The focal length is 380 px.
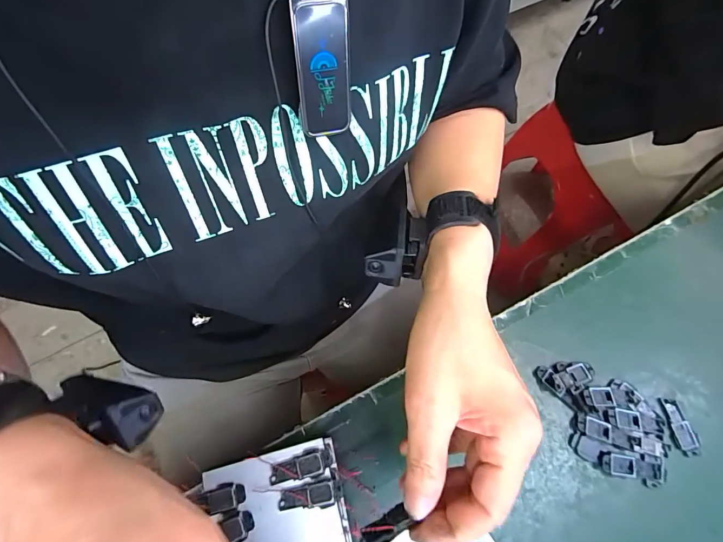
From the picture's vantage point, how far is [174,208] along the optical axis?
200 mm

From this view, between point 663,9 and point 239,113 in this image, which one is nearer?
point 239,113

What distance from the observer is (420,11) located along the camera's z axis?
20.4cm

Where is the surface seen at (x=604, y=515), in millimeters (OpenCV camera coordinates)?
(165, 167, 269)

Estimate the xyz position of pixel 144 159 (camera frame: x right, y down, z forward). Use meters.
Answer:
(-0.109, -0.056, 0.181)

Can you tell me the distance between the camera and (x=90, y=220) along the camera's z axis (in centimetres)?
18.0

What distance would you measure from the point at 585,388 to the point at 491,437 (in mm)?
148

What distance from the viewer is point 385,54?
0.20 meters

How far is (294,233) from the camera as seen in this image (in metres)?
0.24

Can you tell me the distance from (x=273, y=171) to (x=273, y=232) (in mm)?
40

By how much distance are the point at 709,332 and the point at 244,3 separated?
1.360 feet

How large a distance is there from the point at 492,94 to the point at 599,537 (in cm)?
32.8

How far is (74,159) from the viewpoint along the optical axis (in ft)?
0.54

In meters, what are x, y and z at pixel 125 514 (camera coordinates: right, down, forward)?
(-0.099, 0.102, 0.154)

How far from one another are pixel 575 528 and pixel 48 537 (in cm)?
30.2

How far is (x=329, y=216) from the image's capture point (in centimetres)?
25.0

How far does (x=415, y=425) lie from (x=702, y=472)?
23.3cm

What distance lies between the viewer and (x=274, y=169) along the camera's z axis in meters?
0.21

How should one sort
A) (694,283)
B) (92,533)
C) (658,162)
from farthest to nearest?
(658,162) > (694,283) > (92,533)

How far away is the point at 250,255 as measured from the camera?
9.32 inches

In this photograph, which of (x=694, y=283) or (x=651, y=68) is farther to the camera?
(x=651, y=68)

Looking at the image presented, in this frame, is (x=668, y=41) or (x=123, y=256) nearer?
(x=123, y=256)

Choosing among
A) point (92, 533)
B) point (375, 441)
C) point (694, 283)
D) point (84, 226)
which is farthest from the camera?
point (694, 283)
